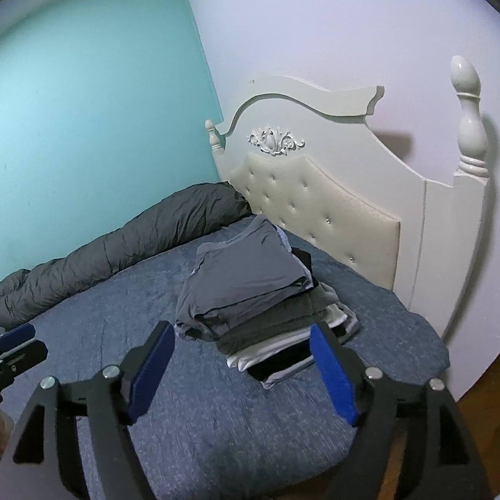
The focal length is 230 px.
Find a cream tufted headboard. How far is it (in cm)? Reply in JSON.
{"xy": [307, 164], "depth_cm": 62.6}
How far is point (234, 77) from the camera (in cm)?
90.4
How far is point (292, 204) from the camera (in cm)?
80.8
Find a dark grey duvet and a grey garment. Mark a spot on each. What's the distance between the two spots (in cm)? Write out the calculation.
Dark grey duvet: at (215, 434), depth ≈ 36.9 cm
Grey garment: at (239, 276), depth ≈ 39.5 cm
Gap across the image ≈ 32.3 cm
Depth gap = 39.5 − 36.9 = 2.6 cm
Straight-line distance = √(gap across the image² + depth gap²) = √(32.3² + 2.6²) = 32.4 cm
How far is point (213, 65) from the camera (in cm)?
102.3
